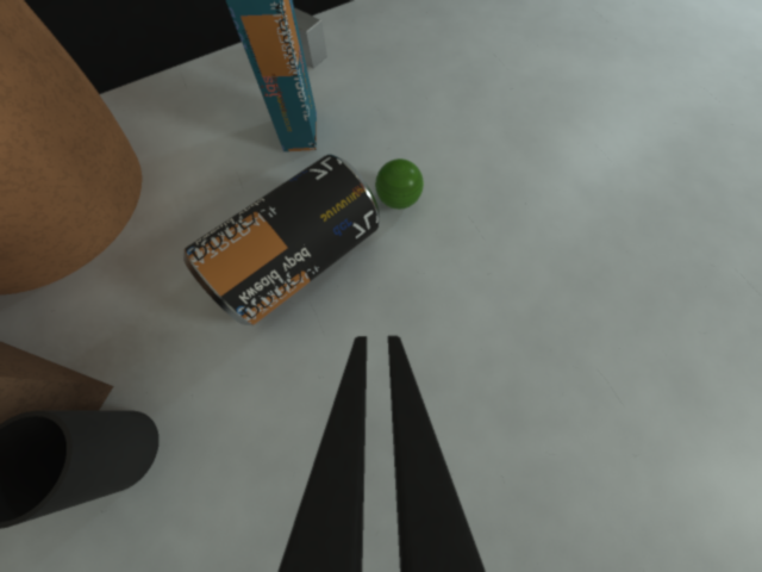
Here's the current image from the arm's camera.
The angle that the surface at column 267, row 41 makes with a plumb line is 0 degrees.
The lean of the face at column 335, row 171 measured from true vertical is 88 degrees.
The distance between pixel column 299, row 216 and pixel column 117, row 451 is 16.7 cm.
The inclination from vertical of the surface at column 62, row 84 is 3 degrees.
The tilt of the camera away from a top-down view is 21 degrees.
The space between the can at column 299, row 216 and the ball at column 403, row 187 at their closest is 1.8 cm.
